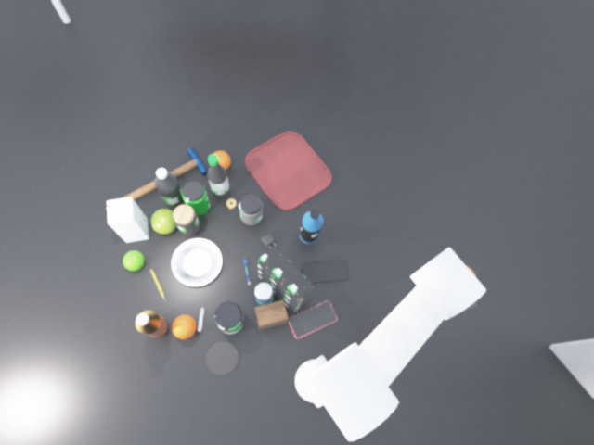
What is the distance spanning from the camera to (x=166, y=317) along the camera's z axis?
4.207 ft

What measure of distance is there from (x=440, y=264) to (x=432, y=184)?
844 millimetres

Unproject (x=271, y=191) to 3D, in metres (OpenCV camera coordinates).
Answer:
(-0.091, -0.110, 1.460)

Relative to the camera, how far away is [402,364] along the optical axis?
628 mm

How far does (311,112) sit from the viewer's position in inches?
62.89

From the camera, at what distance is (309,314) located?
130.8cm

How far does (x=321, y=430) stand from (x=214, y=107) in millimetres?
1179

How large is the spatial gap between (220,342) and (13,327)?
0.622 meters

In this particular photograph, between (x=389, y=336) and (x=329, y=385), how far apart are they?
12.7 centimetres

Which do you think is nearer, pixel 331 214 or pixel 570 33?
pixel 331 214

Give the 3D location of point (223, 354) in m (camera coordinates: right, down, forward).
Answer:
(-0.224, 0.402, 1.250)

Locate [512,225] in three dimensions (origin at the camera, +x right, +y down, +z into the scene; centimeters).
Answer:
(77.6, 1.2, 148.0)

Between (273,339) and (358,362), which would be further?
(273,339)

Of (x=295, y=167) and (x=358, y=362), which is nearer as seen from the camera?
(x=358, y=362)

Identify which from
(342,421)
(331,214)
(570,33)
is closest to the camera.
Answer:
(342,421)

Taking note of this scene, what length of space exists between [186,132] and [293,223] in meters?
0.535

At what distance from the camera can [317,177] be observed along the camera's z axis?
1.493m

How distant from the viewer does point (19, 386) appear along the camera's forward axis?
118.5 centimetres

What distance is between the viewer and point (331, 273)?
1.361 metres

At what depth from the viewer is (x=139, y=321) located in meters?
1.101

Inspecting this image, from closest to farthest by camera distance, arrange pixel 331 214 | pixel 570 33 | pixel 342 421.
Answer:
pixel 342 421 < pixel 331 214 < pixel 570 33

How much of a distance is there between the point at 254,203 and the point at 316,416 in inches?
26.43

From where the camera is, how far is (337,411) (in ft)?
1.873
